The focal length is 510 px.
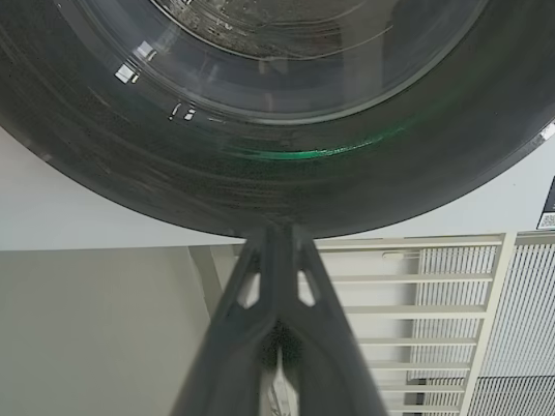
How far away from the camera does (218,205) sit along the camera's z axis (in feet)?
1.309

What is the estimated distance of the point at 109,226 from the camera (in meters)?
0.487

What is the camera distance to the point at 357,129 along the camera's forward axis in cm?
37.4

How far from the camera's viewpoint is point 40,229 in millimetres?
491

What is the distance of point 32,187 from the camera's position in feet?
1.494

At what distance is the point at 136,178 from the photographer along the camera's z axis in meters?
0.389

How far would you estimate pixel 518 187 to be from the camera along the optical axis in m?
0.439

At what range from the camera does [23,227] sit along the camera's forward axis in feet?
1.608

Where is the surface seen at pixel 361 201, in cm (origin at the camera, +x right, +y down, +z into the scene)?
(6.4, -0.5, 38.5)

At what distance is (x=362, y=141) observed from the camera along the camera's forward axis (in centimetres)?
37.7
